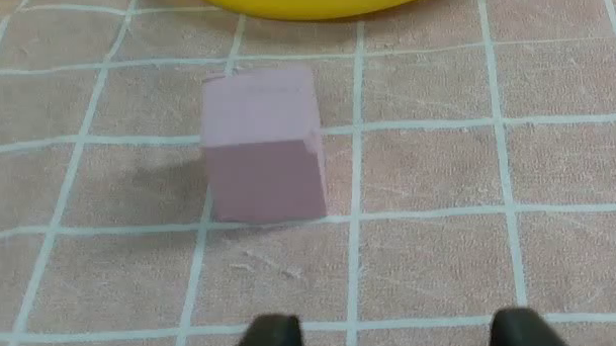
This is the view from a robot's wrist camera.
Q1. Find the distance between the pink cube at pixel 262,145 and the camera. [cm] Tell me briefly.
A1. That's 26.7 centimeters.

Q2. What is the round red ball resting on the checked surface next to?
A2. There's no red ball; the object there is a pale pink block.

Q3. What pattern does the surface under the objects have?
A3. It has a grid of pale bluish-green lines on a greyish-beige background.

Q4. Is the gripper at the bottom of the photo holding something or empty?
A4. Empty

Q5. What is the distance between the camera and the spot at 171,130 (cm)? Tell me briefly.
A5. I'd say 32.9 centimeters.

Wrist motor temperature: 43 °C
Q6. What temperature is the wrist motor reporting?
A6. 43 °C

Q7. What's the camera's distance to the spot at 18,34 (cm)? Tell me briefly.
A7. 38.3 centimeters, roughly.

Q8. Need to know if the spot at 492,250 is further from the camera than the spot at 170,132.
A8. No.

